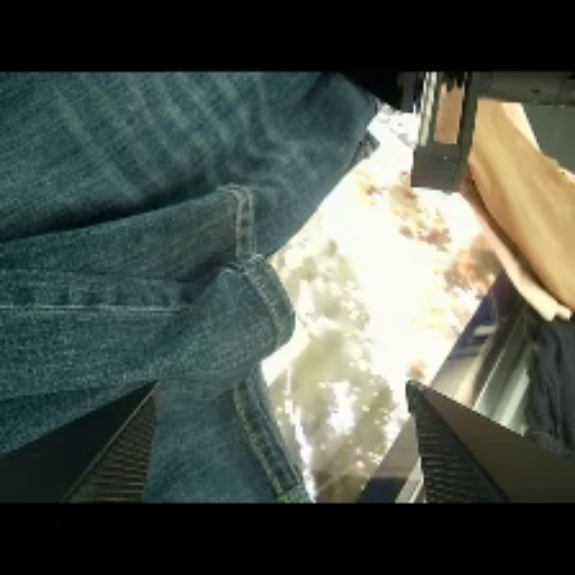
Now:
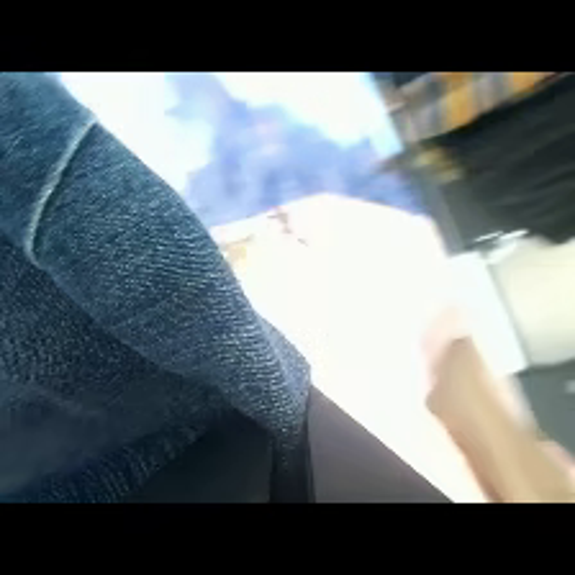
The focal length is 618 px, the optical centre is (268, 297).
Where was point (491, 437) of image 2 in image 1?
[520, 167]
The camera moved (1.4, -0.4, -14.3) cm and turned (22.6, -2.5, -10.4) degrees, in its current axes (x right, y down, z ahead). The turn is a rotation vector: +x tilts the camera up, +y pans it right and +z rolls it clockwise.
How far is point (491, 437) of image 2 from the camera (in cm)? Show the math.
Match in image 1: (520, 167)
Lens distortion: small
With the camera's turn undone = (520, 167) rotated by (-22.6, 2.5, 10.4) degrees = (552, 465)
Shift in x = 552 − 491 = 61 px
Pixels from centre = 552 − 268 = 284 px
Depth = (focal length × move right − pixels from centre × move ahead) / shift = (618 × 1.4 − 284 × (-14.3)) / 61 = (865.2 − (-4061.2)) / 61 = 4926.4 / 61 = 80.8 cm
